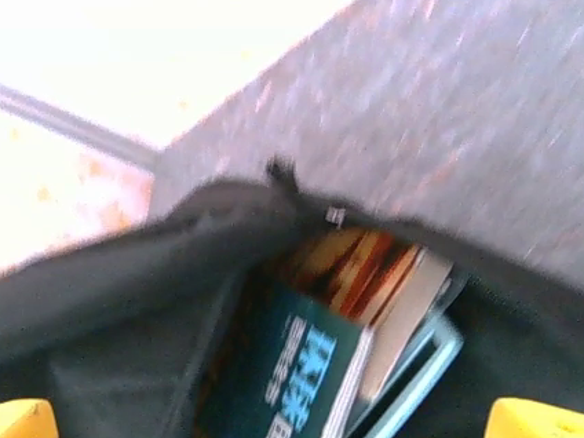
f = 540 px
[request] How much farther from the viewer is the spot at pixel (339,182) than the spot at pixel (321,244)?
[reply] About 142 mm
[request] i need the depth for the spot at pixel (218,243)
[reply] About 238 mm
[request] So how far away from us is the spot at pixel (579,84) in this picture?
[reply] About 343 mm
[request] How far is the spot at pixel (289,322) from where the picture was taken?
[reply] About 325 mm
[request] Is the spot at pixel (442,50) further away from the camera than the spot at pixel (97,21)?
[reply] No
